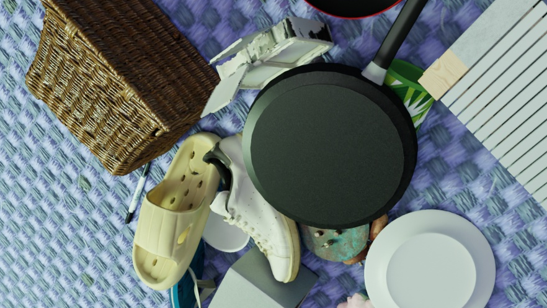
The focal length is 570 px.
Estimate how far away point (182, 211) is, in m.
0.839
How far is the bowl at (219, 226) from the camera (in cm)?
94.6
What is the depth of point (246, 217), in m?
0.811
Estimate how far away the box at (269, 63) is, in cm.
73.0
